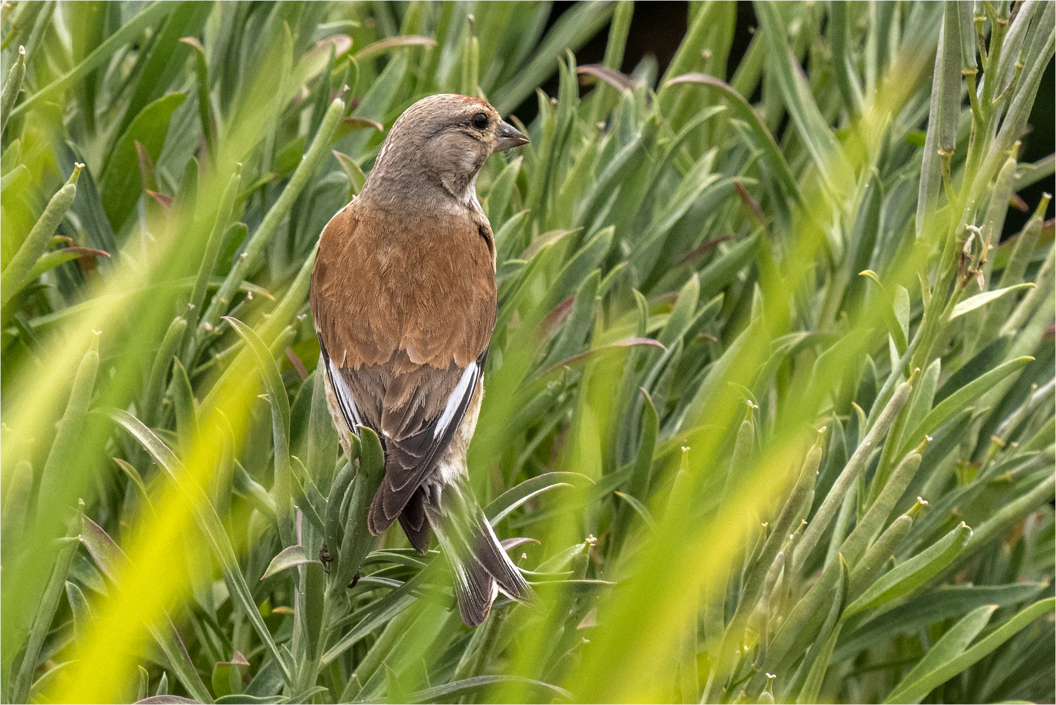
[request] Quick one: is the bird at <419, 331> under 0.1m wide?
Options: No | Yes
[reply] Yes
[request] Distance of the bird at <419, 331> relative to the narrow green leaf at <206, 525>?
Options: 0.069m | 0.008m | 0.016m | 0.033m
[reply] 0.069m
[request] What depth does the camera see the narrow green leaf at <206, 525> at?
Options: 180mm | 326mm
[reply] 326mm
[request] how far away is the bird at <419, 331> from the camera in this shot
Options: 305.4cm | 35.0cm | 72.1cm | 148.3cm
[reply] 35.0cm
